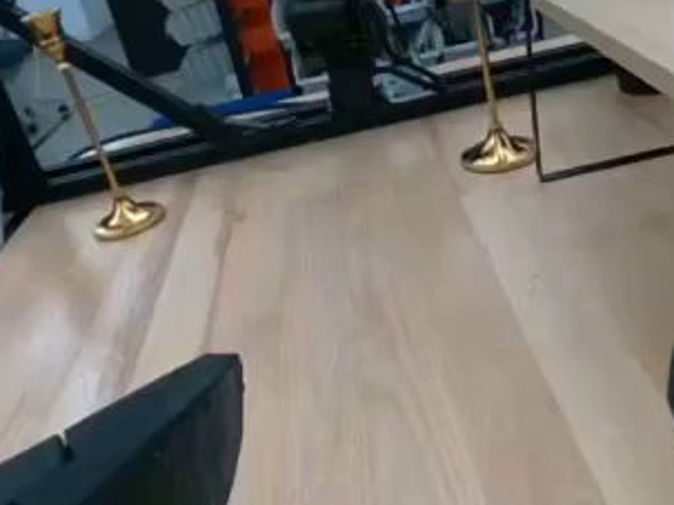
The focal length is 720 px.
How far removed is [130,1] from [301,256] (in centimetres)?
406.6

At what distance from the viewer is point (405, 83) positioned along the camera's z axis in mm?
770

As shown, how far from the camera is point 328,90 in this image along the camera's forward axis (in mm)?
757

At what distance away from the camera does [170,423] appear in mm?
80

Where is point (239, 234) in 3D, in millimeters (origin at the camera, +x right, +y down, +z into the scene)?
(-78, -15, 592)

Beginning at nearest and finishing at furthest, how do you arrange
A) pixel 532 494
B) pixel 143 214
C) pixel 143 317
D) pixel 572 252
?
pixel 532 494
pixel 572 252
pixel 143 317
pixel 143 214

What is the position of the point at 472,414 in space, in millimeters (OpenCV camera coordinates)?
(67, 79, 348)

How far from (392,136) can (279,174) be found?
12.1cm

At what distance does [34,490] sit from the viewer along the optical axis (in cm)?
6.4

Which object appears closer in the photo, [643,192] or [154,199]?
[643,192]

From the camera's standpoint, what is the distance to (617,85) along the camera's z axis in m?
0.707

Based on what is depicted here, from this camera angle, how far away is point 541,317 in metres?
0.401

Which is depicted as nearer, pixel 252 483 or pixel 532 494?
pixel 532 494

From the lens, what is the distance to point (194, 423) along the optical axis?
8.6 centimetres

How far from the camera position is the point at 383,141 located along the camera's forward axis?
70.8 cm

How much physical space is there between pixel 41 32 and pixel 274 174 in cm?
23.0

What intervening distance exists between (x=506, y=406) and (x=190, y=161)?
1.669 ft

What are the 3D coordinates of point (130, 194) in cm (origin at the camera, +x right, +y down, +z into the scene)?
(-20.9, -5.9, 74.8)

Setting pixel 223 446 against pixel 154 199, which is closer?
pixel 223 446

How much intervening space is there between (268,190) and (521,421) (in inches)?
15.13

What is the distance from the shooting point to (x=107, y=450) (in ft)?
0.236

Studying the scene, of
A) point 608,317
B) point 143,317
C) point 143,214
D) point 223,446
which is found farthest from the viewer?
point 143,214

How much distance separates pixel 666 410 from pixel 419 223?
252 millimetres
